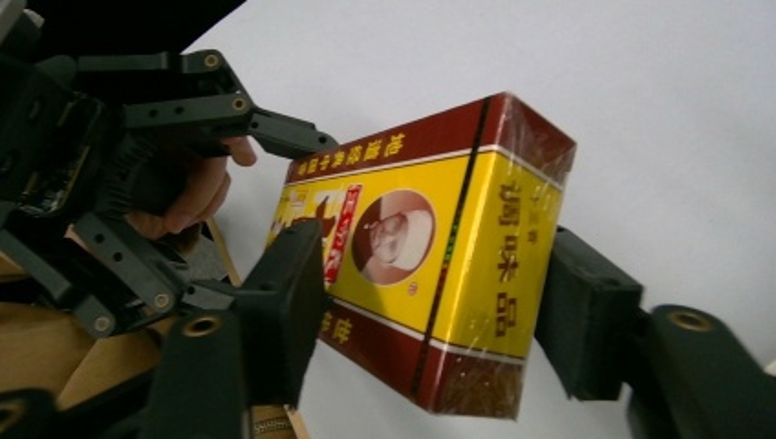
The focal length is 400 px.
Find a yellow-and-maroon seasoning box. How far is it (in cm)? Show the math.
Location: (432, 196)
Edges: (381, 380), (440, 113)
Size in pixels = √((440 - 381)² + (380 - 113)²) = 273 px
Real size ≈ 6.0 cm
Distance from the camera = focal length × real size / size in pixels = 400 × 6.0 / 273 = 8.8 cm
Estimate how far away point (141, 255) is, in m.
0.147
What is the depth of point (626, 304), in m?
0.065
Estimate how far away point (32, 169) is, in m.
0.141
